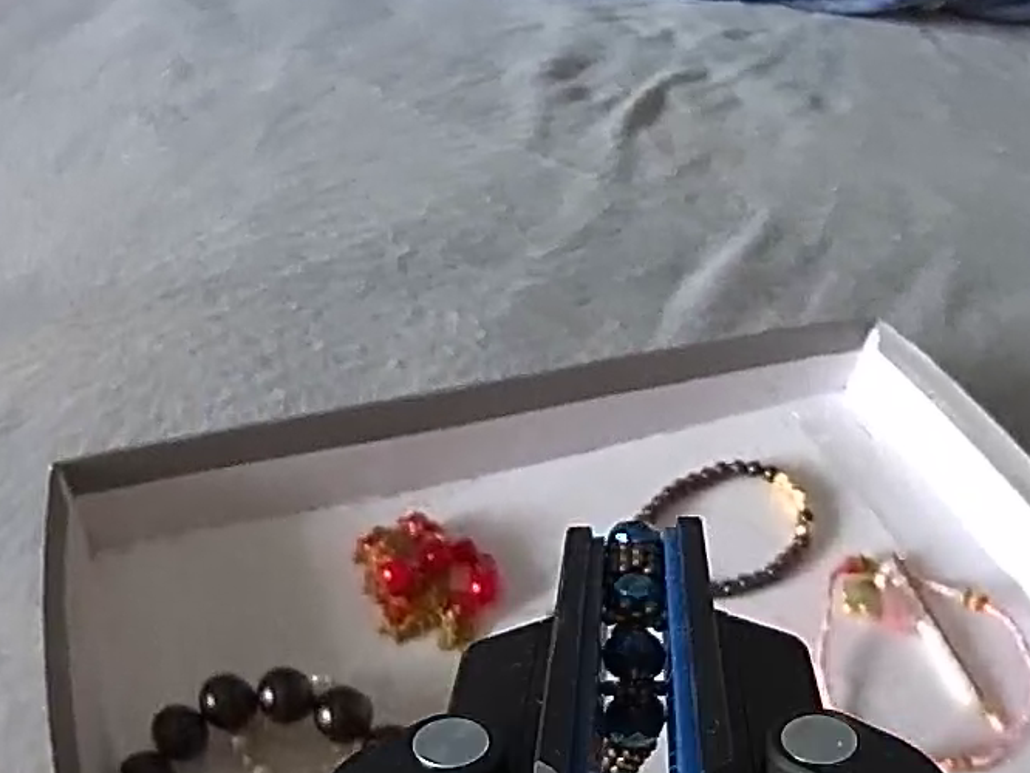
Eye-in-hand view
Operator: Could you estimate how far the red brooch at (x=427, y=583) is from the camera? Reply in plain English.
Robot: From the lens, the red brooch at (x=427, y=583) is about 10.2 inches away.
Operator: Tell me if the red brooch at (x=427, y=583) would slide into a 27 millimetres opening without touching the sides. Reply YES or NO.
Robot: NO.
